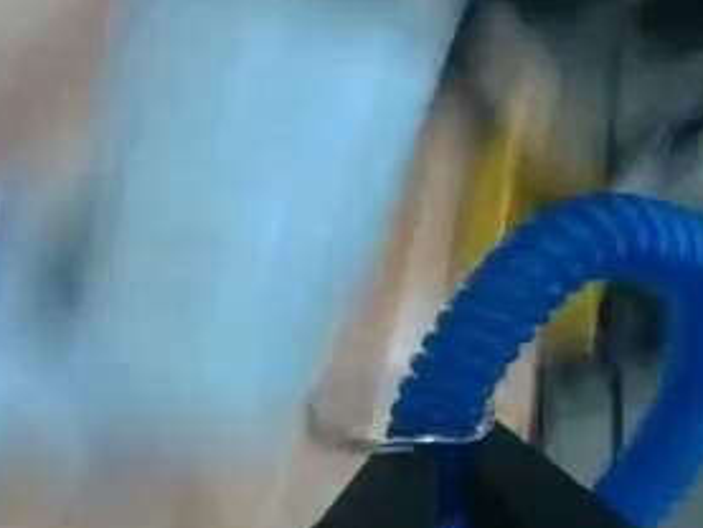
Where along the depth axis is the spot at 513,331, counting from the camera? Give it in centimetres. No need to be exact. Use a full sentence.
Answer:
The spot at 513,331 lies at roughly 9 centimetres from the camera.
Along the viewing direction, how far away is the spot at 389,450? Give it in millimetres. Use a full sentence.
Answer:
From the lens, the spot at 389,450 is about 91 millimetres away.
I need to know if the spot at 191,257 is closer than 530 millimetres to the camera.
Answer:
Yes.
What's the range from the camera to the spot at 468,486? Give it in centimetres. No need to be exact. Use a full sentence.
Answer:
The estimated depth of the spot at 468,486 from the camera is 9 centimetres.
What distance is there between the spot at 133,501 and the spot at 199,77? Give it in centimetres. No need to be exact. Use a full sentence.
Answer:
distance from the spot at 133,501 to the spot at 199,77 is roughly 18 centimetres
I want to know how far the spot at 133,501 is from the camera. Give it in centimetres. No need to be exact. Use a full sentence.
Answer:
The range from the camera to the spot at 133,501 is 32 centimetres.
